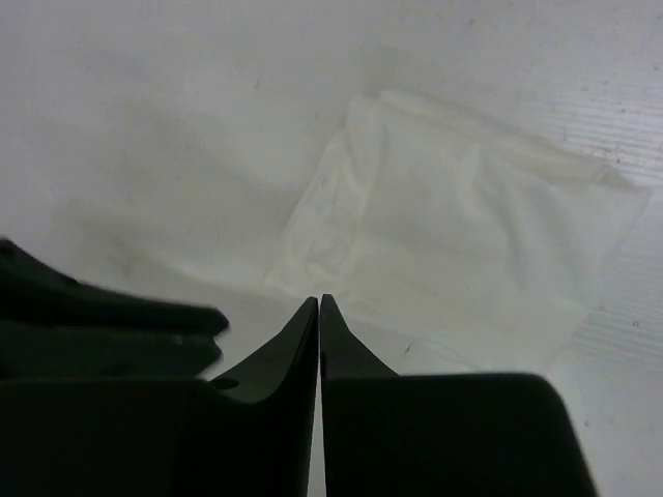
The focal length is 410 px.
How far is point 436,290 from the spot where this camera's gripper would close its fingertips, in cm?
12.9

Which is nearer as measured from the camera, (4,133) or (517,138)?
(517,138)

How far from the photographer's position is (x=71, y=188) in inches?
15.29

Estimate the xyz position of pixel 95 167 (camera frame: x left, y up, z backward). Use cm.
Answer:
(21.9, 7.8, -37.2)

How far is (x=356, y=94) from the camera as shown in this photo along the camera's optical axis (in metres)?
0.27

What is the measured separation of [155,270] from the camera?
1.162ft

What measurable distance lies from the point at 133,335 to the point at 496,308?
0.644 feet

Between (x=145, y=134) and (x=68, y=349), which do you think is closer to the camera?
(x=68, y=349)

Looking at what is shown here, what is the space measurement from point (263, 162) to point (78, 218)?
0.714ft

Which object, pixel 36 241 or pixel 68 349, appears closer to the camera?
pixel 68 349

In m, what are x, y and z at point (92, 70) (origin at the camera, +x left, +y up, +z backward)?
(0.216, 0.163, -0.361)

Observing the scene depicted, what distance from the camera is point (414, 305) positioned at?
264 mm

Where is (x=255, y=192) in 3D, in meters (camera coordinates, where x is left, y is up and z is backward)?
(0.058, 0.045, -0.304)

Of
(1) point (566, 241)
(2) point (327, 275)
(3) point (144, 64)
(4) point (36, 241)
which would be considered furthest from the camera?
(4) point (36, 241)

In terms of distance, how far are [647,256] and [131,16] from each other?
409 millimetres

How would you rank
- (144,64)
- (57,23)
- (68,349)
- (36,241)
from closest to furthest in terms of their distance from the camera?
(68,349) → (144,64) → (57,23) → (36,241)

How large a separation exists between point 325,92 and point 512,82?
0.381 ft

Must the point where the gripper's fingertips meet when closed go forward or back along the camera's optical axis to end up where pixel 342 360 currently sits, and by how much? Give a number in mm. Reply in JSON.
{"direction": "back", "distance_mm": 62}

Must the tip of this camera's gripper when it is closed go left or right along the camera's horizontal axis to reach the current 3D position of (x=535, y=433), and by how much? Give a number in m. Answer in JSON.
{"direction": "right", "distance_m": 0.020}

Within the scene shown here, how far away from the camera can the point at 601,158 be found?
0.705 ft

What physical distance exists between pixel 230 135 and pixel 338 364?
10.31 inches

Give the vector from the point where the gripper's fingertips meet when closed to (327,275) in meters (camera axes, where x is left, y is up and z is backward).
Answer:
(-0.001, 0.003, -0.138)

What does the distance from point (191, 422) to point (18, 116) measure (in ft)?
1.68

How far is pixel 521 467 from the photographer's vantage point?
1.15 inches

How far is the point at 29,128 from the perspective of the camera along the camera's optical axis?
40.5 cm

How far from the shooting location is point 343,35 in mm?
265

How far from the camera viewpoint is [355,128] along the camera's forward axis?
0.879 ft
